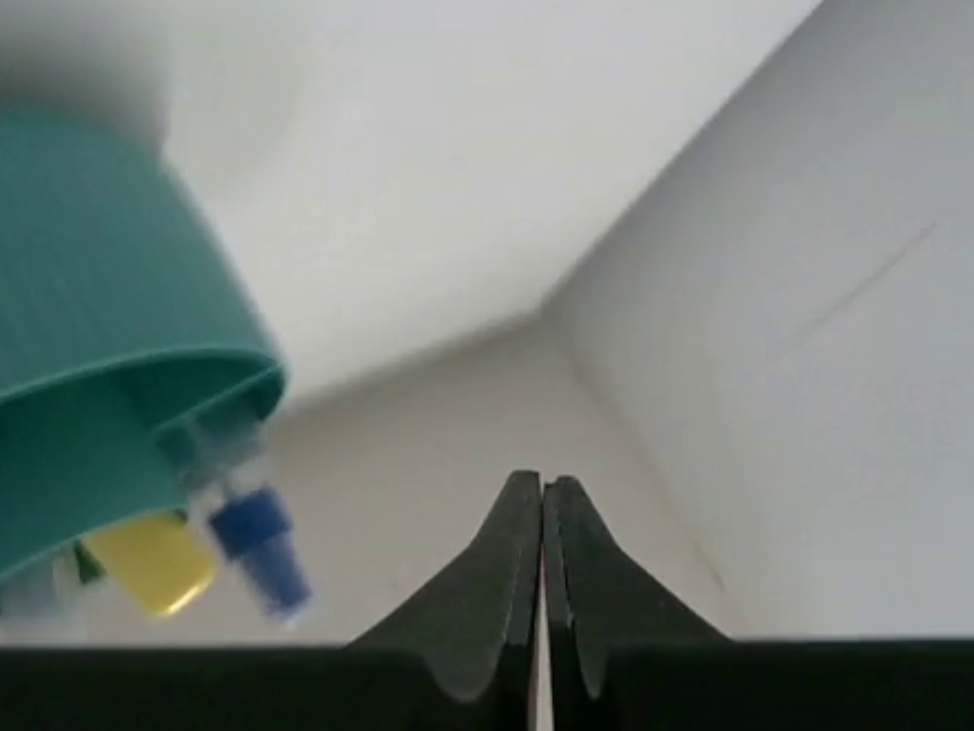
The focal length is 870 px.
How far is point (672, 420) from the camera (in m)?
0.798
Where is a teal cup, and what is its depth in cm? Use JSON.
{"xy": [34, 350], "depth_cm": 19.2}
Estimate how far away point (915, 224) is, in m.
0.572
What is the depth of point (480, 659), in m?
0.070
